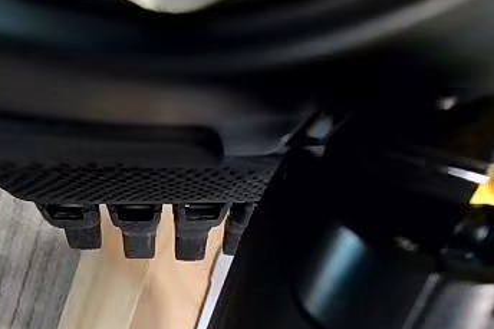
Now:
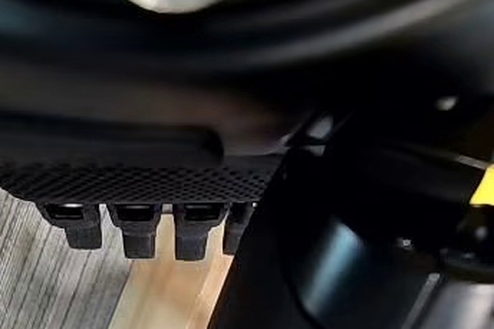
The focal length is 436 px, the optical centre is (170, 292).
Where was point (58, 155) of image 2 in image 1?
on the gripper
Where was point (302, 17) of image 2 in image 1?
on the gripper
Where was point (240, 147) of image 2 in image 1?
on the gripper
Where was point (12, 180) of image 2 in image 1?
on the gripper
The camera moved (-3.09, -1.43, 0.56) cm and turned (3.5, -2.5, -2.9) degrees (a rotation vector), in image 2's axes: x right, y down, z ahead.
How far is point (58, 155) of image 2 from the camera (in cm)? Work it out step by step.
In image 1: it moves with the camera, so can't triangulate
Depth ~ 6.7 cm
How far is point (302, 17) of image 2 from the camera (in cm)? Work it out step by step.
In image 1: it moves with the camera, so can't triangulate
Depth ~ 4.3 cm
